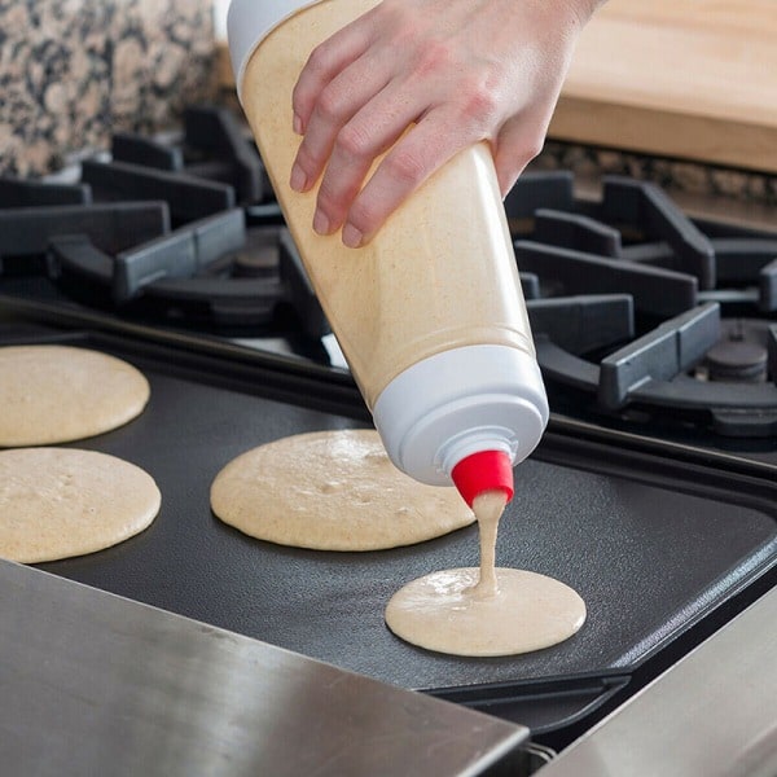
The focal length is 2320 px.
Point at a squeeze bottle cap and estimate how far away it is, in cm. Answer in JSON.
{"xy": [483, 474], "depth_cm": 96.1}
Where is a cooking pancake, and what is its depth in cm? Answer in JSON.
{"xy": [333, 495], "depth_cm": 113.9}
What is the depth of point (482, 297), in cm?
97.3
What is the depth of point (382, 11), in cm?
104.7
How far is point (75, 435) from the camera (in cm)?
121.2
